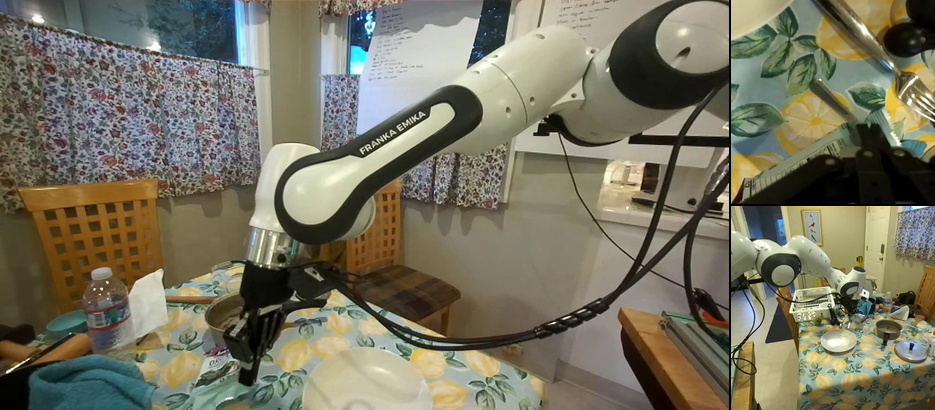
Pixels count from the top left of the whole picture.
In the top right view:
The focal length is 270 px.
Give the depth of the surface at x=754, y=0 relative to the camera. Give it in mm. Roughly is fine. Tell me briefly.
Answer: It's about 186 mm away.
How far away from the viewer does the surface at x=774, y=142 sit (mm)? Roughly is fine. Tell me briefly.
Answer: It's 253 mm away.
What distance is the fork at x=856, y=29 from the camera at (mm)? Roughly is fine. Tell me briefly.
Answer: Approximately 243 mm.
